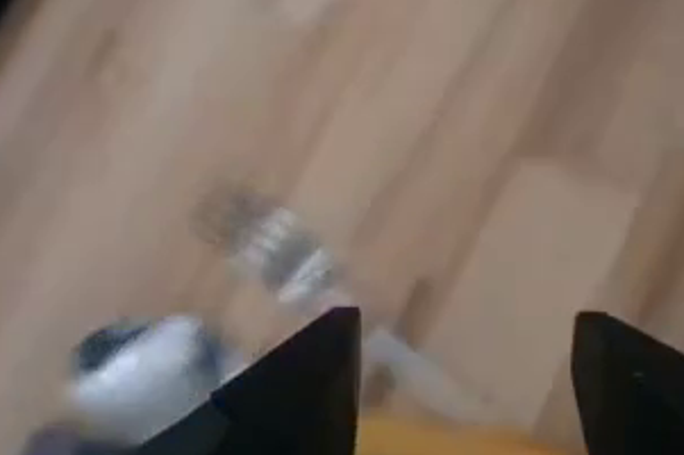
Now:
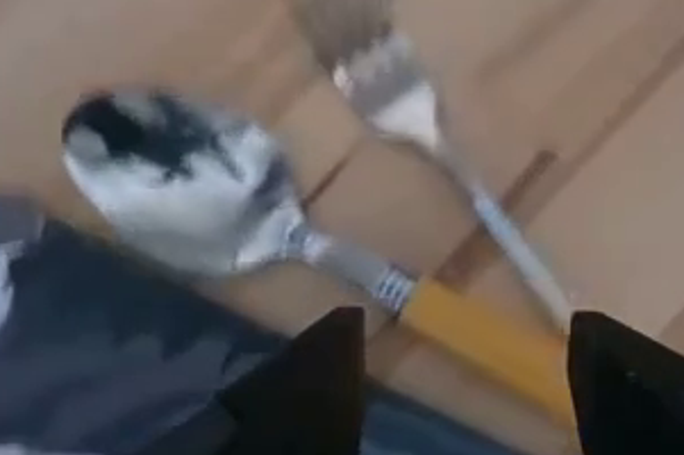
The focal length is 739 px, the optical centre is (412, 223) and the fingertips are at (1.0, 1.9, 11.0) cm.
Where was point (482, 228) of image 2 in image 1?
[378, 365]
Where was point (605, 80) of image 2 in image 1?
[454, 209]
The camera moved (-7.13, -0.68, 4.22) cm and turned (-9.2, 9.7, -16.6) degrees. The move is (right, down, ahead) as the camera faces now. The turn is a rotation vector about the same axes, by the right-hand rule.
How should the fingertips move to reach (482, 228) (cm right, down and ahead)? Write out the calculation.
Match in image 1: (378, 365)
Lens distortion: small
Without the rotation = (378, 365) rotated by (9.2, -9.7, 16.6) degrees = (231, 214)
Parallax in x = 231 - 482 = -251 px
Pixels from centre = 231 - 412 = -181 px
Depth = (focal length * move right - pixels from centre * move ahead) / parallax = (739 * (-7.13) - (-181) * 4.22) / (-251) = (-5269.07 - (-763.82)) / (-251) = -4505.25 / (-251) = 17.9 cm
Right of the camera = (x - centre x) * depth / focal length = (482 - 412) * 17.9 / 739 = 1.7 cm
Down from the camera = (y - centre y) * depth / focal length = (228 - 223) * 17.9 / 739 = 0.1 cm
From the fingertips = (right, down, depth) - fingertips = (1.7, 0.1, 17.9) - (1.0, 1.9, 11.0) = (0.7, -1.8, 6.9) cm
If I closed now, would that point be between the fingertips? no
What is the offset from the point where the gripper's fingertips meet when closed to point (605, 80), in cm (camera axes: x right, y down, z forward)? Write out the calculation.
Match in image 1: (454, 209)
Lens distortion: small
Without the rotation = (454, 209) rotated by (9.2, -9.7, 16.6) degrees = (349, 85)
Parallax in x = 349 - 605 = -256 px
Pixels from centre = 349 - 412 = -63 px
Depth = (focal length * move right - pixels from centre * move ahead) / parallax = (739 * (-7.13) - (-63) * 4.22) / (-256) = (-5269.07 - (-265.86)) / (-256) = -5003.21 / (-256) = 19.5 cm
Right of the camera = (x - centre x) * depth / focal length = (605 - 412) * 19.5 / 739 = 5.1 cm
Down from the camera = (y - centre y) * depth / focal length = (80 - 223) * 19.5 / 739 = -3.8 cm
From the fingertips = (right, down, depth) - fingertips = (5.1, -3.8, 19.5) - (1.0, 1.9, 11.0) = (4.1, -5.7, 8.5) cm
If I closed now, would that point be between the fingertips? no
